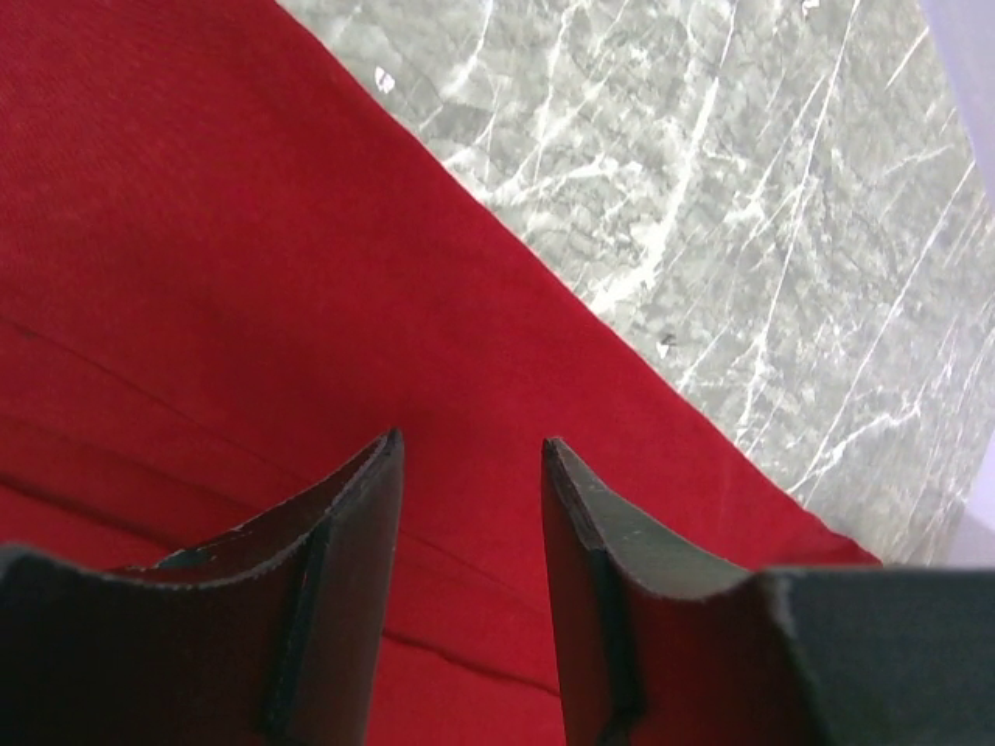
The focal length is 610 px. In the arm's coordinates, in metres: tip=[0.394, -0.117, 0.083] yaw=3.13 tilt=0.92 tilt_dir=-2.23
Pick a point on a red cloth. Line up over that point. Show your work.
Red cloth: pixel (251, 283)
Where the gripper would land: (353, 399)
Offset right in the image ≈ -0.031 m
Offset up in the image ≈ 0.039 m
Image right, in the arm's axes = (cos(yaw), sin(yaw)) = (cos(3.13), sin(3.13)) = (-1.000, 0.012)
Image up, in the arm's axes = (-sin(yaw), cos(yaw)) = (-0.012, -1.000)
Move = offset right × image right + offset up × image up = -0.031 × (-1.000, 0.012) + 0.039 × (-0.012, -1.000) = (0.031, -0.039) m
New position = tip + move = (0.394, -0.117) + (0.031, -0.039) = (0.425, -0.156) m
Length of the move = √(0.031² + (-0.039)²) = 0.050 m
Lined up before moving (within 0.02 m)? 0.050 ≥ 0.02, so no
